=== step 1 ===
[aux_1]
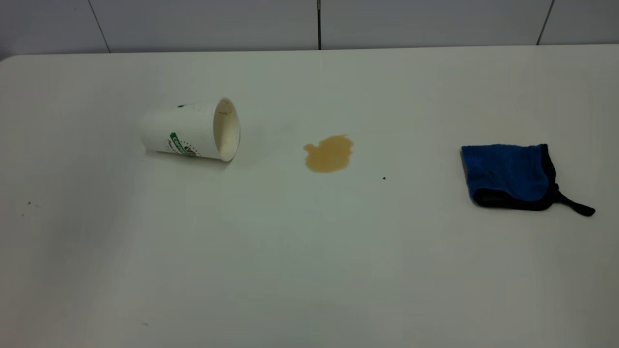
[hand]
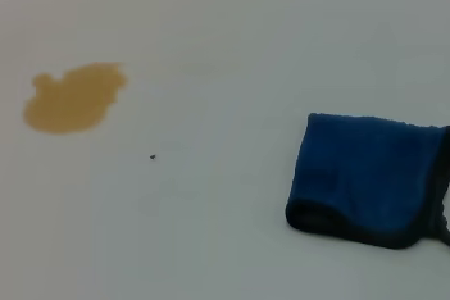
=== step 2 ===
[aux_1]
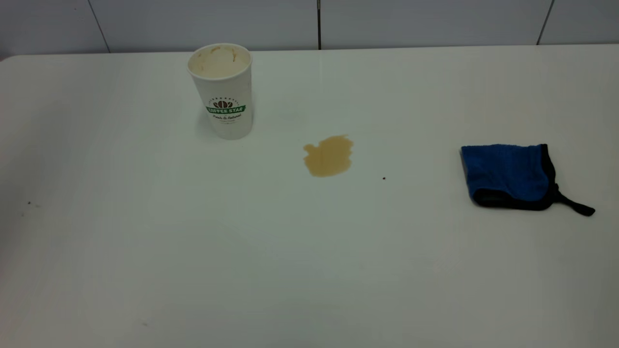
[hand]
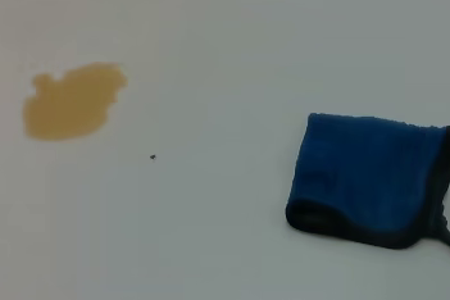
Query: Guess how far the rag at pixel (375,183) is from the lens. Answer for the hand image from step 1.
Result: Estimated at 55.7 centimeters.
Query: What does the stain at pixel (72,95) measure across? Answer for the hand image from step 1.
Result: 7.8 centimeters, roughly.
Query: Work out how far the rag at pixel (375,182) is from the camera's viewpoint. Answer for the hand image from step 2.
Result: About 55.7 centimeters.
